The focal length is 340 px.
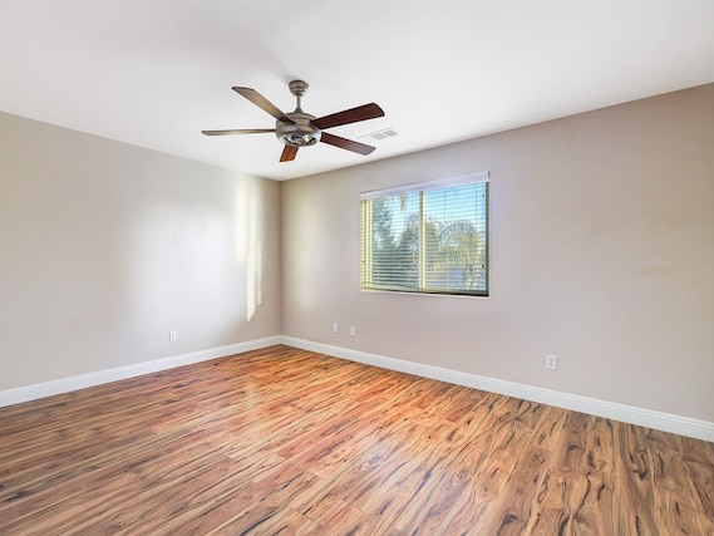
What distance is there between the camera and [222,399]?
309 cm

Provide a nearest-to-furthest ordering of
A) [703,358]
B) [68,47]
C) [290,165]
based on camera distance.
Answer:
[68,47], [703,358], [290,165]

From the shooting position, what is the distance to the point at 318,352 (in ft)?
15.8

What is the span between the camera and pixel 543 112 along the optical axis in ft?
9.70

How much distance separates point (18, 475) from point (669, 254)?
460 cm

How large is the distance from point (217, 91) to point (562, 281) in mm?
3232

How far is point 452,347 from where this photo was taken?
3672 mm

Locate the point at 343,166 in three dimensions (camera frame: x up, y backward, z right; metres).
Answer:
(1.34, -4.50, -0.19)

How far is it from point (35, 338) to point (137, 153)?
209cm

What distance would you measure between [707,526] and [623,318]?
1452 mm

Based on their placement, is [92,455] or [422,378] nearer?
[92,455]

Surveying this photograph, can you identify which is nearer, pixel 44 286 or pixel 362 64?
pixel 362 64

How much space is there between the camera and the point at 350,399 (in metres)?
3.18

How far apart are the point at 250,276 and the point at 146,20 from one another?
3464 mm

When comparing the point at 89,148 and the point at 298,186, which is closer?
the point at 89,148

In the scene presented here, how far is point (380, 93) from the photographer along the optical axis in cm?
261

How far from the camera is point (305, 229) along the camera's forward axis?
16.3ft

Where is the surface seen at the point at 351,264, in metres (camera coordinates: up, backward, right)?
(0.05, -4.52, -0.08)

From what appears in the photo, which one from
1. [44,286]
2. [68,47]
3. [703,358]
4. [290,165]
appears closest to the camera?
[68,47]

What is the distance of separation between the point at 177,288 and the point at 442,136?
11.3 ft

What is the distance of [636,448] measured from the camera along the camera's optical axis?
7.93ft

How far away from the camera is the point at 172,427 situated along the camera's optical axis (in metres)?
2.55

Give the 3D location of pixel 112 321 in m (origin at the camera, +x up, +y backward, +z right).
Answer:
(-0.57, -3.49, -2.59)
